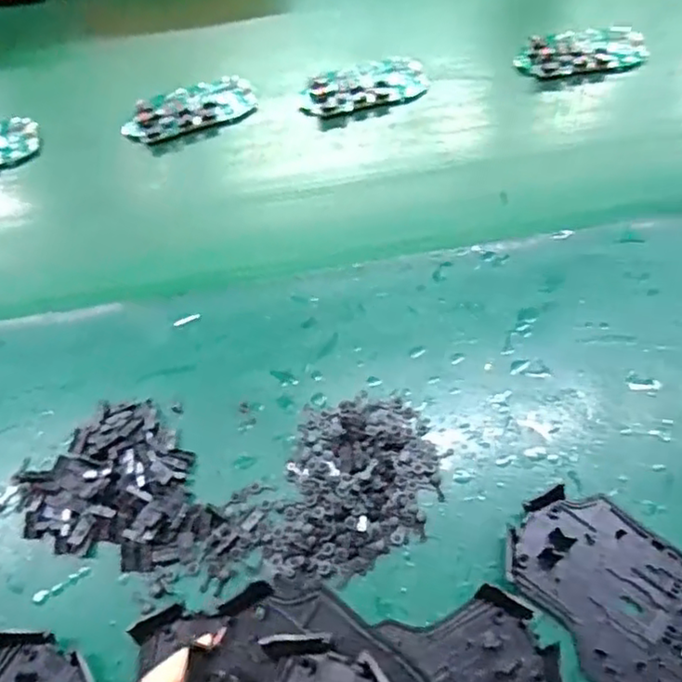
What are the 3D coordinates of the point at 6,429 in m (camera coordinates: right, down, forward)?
(-0.193, 0.051, 0.367)

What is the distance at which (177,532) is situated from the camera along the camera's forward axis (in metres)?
0.329

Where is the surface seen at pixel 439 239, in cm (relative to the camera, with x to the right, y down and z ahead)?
(6.4, -6.7, 41.8)

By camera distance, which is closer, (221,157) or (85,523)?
(85,523)

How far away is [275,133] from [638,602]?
15.02 inches

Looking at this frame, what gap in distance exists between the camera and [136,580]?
12.71 inches

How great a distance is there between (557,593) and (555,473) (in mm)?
60

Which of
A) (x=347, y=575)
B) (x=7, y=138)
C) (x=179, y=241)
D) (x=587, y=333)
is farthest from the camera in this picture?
(x=7, y=138)

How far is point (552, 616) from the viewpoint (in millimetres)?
307

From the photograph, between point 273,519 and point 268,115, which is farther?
point 268,115

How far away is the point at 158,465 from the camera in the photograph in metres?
0.342

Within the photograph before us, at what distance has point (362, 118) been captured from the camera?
0.487m

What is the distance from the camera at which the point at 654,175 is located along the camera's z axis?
44.1cm

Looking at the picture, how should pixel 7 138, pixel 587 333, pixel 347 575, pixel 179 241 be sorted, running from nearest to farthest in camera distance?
pixel 347 575
pixel 587 333
pixel 179 241
pixel 7 138

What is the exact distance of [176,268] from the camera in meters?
0.420

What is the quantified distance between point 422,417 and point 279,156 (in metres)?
0.228

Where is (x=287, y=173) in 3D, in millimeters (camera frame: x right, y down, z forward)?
(-38, -120, 456)

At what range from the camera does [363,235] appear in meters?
0.421

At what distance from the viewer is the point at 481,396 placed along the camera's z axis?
14.31 inches

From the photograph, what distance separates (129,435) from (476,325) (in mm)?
210

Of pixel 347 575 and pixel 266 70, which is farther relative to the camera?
pixel 266 70

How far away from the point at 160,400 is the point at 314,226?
0.506 ft

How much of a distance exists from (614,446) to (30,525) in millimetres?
314
